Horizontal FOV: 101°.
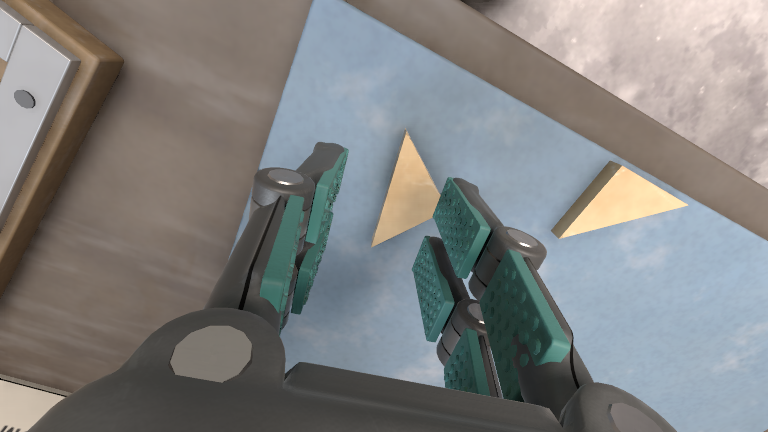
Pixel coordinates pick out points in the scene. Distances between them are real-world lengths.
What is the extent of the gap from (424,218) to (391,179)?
29mm

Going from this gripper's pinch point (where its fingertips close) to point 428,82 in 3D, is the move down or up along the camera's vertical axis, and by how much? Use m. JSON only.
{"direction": "up", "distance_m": 0.071}

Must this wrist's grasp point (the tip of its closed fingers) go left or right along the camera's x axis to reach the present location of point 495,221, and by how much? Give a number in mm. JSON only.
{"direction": "right", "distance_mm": 36}

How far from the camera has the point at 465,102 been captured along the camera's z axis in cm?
15.8

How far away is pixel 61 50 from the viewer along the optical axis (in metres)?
0.137

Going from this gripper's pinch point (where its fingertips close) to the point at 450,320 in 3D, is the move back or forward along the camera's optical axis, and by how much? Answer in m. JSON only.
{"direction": "back", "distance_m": 0.019}

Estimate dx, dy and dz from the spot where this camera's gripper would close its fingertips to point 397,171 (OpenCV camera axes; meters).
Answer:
(0.007, -0.029, 0.034)

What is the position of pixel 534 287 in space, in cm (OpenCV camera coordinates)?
(3.4, 1.6, 7.2)

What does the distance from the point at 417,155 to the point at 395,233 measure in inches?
1.80

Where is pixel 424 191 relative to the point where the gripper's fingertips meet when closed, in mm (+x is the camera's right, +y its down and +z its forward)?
(22, -20, 39)

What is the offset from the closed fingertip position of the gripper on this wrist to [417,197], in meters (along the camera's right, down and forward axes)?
(0.018, -0.017, 0.040)

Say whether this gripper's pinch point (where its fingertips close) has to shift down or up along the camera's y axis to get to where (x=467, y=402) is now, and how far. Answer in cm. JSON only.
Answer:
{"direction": "down", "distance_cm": 1.9}

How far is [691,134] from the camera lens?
1013 mm

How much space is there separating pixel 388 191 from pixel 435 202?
0.085 ft

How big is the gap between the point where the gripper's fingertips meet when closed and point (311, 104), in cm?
7.7

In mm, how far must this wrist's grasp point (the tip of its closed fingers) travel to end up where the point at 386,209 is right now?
44

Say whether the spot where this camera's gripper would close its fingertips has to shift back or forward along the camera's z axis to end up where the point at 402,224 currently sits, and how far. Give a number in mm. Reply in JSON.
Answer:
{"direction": "forward", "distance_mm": 47}

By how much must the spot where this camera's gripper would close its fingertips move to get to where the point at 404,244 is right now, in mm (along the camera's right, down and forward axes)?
(13, 11, 64)

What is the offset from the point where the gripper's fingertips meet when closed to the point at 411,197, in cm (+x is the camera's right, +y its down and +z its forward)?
(1.5, -1.7, 4.0)

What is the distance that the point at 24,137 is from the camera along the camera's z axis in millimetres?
152
